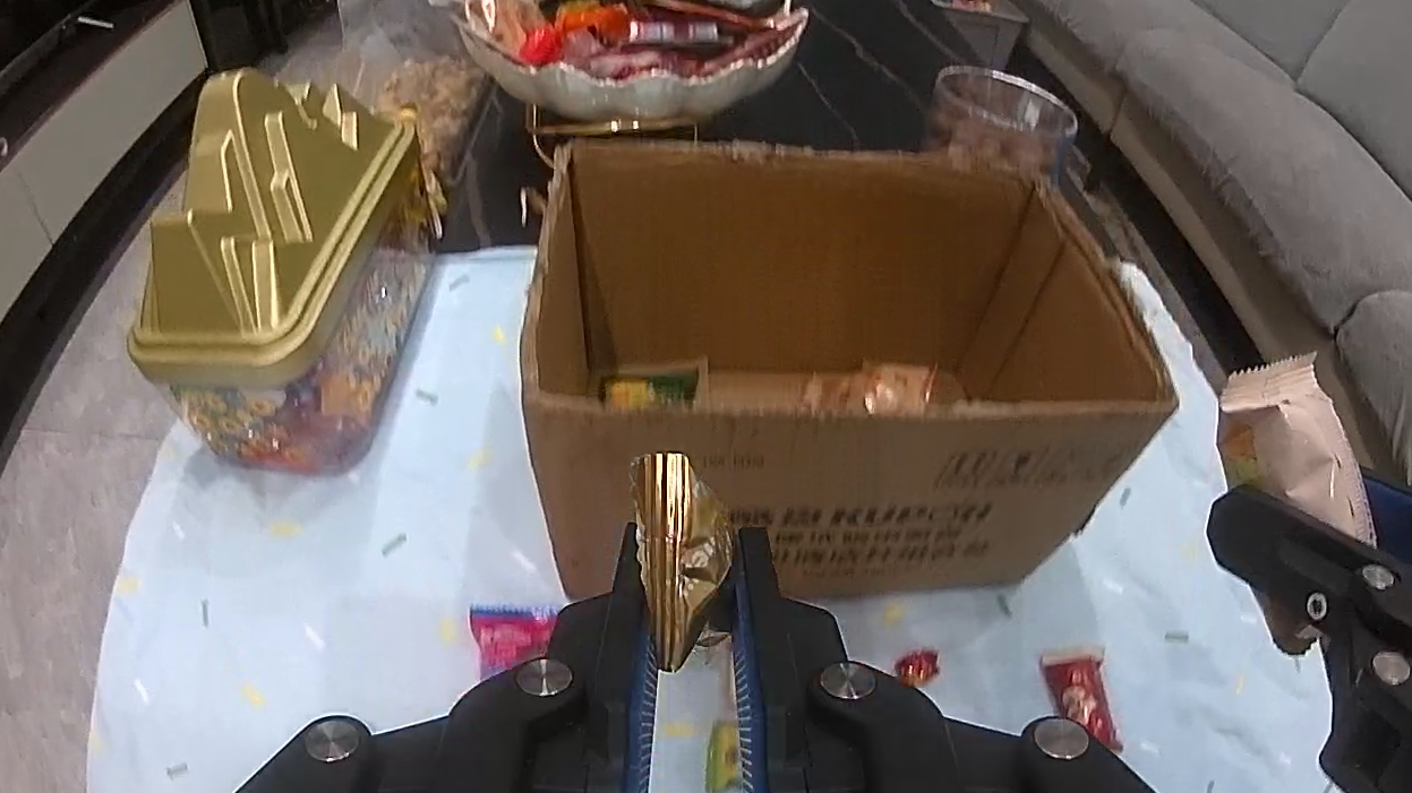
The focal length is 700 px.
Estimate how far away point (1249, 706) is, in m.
0.265
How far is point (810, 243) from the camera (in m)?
0.335
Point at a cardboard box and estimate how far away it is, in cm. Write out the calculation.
Location: (773, 263)
Edge pixels: (848, 154), (848, 594)
Apparent size = 594 - 154 = 440 px
Actual size ~ 20.0 cm
Distance from the camera = focal length * actual size / apparent size = 700 * 20.0 / 440 = 31.8 cm
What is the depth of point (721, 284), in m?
0.353
